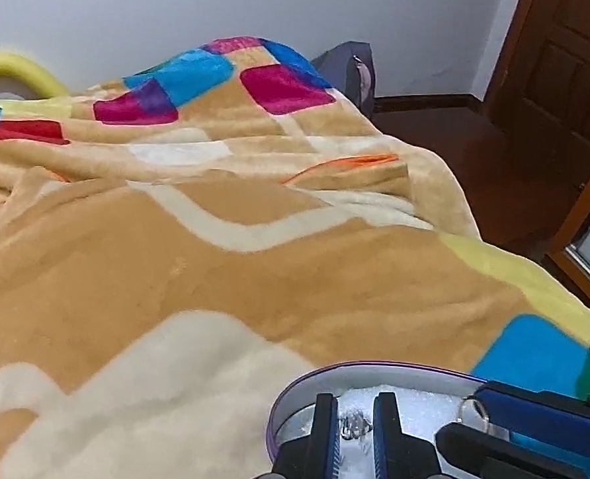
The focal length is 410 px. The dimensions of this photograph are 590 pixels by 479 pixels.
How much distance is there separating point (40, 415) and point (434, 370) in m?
0.186

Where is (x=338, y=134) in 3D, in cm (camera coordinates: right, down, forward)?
(5.5, -14.1, 52.8)

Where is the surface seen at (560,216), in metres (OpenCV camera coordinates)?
(1.011, -0.125, 1.333)

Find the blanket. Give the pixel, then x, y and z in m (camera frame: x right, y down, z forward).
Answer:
(127, 249), at (-0.094, 0.003, 0.214)

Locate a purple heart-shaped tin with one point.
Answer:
(292,401)

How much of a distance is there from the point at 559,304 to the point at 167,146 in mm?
442

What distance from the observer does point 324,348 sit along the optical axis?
197 millimetres

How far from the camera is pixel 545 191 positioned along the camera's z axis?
145.8 centimetres

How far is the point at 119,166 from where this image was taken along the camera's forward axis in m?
0.401

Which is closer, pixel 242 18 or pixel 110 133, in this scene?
pixel 110 133

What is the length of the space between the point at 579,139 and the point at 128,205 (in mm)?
1827

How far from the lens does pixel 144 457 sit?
0.494 feet

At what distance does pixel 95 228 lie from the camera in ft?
0.715

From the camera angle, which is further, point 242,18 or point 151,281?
point 242,18

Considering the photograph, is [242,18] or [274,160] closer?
[274,160]

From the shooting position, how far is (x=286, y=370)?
0.189 metres

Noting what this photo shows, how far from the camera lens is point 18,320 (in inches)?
6.89

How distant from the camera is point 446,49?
1.679 m

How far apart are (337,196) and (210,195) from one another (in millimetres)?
120

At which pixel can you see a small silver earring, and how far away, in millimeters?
(355, 425), 140 millimeters
